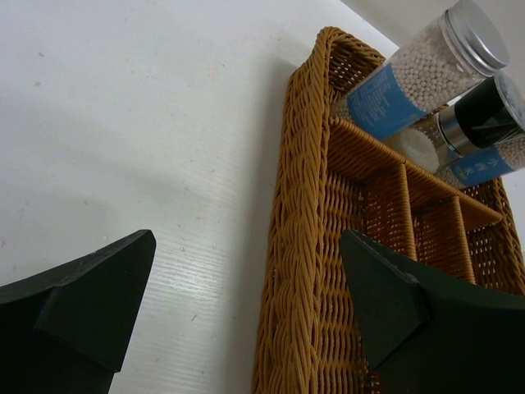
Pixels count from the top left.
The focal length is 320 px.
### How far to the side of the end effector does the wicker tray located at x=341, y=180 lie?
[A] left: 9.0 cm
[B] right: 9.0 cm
B

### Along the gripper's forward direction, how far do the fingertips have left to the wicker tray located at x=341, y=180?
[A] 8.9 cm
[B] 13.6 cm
B

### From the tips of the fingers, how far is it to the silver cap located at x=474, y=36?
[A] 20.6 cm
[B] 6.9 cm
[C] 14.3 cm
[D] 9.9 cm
A

